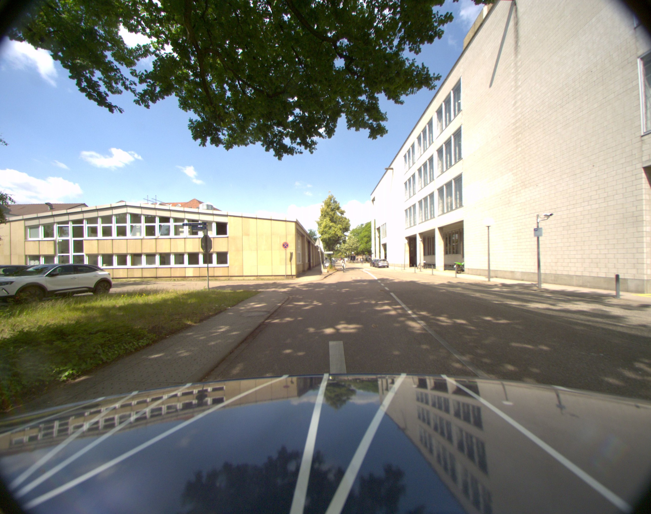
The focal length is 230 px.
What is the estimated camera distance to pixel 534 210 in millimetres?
13106

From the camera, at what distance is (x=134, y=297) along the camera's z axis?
31.6 feet

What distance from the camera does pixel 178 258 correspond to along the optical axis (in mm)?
19864

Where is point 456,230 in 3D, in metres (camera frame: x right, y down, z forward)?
(15.11, -3.41, 26.64)

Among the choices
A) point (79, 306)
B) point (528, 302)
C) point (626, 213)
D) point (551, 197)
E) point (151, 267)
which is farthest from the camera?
point (151, 267)

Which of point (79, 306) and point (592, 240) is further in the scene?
point (592, 240)

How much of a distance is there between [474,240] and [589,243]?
8192 millimetres

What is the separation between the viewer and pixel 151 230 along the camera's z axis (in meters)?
21.1

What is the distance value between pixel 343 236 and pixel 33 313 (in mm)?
25893

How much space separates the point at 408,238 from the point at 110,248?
1379 inches

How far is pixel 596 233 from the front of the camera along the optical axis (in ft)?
33.0

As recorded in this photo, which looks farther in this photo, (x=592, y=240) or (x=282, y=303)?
(x=592, y=240)

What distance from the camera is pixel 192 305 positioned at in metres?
7.87

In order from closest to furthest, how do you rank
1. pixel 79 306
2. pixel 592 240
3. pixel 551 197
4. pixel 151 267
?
pixel 79 306 → pixel 592 240 → pixel 551 197 → pixel 151 267

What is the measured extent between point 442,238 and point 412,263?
631 inches

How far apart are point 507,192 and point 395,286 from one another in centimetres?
1007

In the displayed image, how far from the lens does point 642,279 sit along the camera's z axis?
859cm

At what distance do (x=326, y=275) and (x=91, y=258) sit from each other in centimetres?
2058

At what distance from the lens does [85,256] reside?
19.4 meters

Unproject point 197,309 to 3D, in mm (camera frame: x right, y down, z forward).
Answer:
(-4174, 1605, 7386)

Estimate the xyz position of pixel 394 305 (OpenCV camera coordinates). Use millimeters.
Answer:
(2384, 1612, 7990)

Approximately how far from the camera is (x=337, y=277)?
21.2m

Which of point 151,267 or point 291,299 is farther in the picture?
point 151,267
